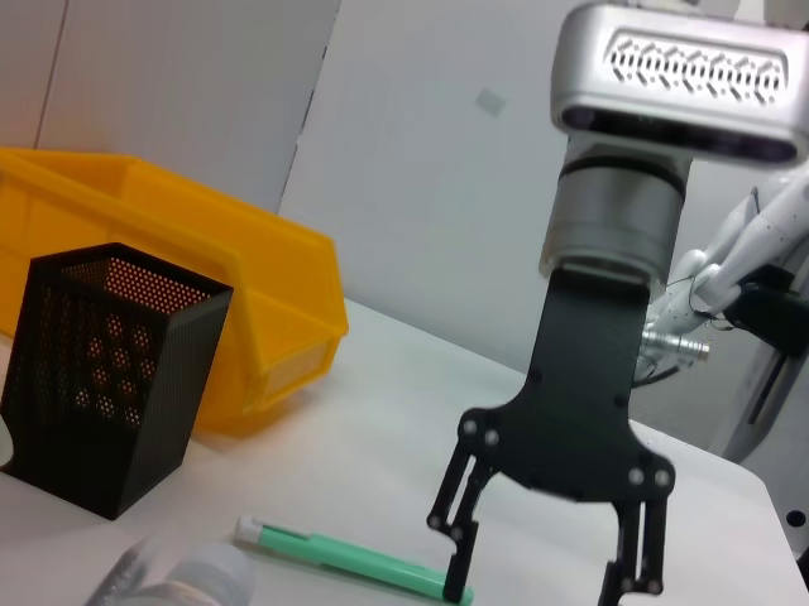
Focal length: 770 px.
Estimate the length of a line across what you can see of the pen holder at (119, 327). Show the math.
Real span ≈ 13.1 cm
Opposite edges: (65, 498), (139, 252)
Span in the image = √((139 − 65)² + (498 − 252)²) = 257 px
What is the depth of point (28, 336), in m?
0.360
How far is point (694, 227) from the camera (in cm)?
256.8
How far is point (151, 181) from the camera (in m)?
0.599
